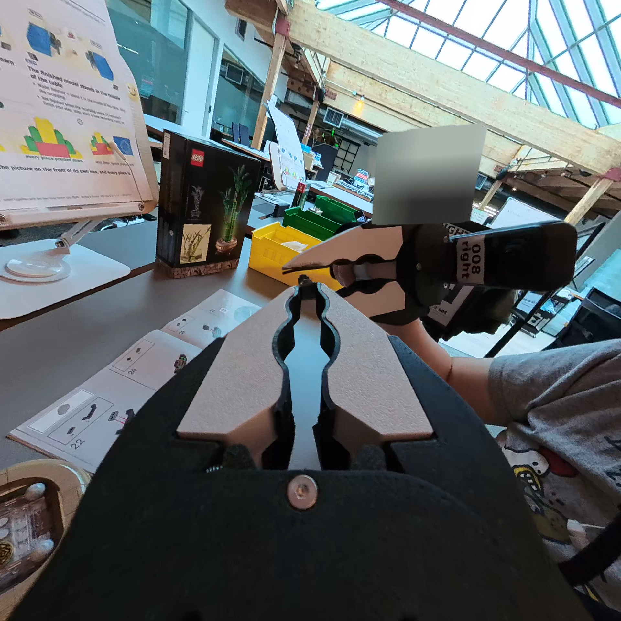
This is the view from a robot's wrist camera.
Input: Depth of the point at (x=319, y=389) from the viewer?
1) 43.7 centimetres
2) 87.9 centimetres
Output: 1
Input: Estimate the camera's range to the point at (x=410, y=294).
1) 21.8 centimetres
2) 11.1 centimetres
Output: 1
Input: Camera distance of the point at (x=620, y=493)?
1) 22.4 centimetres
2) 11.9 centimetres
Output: 1
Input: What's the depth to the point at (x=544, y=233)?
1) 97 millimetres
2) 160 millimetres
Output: 2
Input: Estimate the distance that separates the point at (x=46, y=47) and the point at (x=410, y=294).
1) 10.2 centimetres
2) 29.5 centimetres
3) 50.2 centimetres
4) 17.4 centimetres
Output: 3
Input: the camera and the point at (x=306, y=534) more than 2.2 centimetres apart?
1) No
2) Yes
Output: 2
